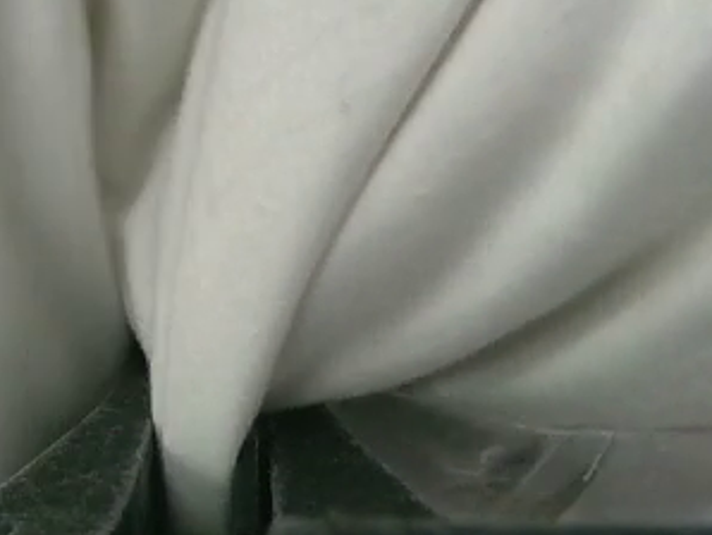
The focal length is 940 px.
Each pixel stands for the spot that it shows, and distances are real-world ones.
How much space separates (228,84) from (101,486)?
0.041 metres

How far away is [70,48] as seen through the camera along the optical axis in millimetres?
105

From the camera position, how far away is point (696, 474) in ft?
0.419

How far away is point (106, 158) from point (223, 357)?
1.32 inches

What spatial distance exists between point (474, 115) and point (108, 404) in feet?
0.170

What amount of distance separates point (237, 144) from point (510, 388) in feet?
0.146

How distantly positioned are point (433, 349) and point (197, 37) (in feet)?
0.150

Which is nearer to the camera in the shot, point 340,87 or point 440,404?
point 340,87

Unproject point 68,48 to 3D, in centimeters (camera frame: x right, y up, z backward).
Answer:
(-3.3, 2.5, -10.5)

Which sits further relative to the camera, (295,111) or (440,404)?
(440,404)

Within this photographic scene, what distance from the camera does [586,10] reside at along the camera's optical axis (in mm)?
93

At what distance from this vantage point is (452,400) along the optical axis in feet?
0.382

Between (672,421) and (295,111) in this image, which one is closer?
(295,111)

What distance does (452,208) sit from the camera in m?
0.097

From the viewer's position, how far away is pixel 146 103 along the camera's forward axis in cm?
11.2

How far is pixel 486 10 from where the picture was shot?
9.2 cm

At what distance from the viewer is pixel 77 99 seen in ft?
0.352

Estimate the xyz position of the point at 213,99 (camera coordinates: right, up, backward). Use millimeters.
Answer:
(-15, 18, -97)

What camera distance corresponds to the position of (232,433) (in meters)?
0.095

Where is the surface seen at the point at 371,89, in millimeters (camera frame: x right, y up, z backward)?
(1, 17, -92)

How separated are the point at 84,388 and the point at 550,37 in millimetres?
71
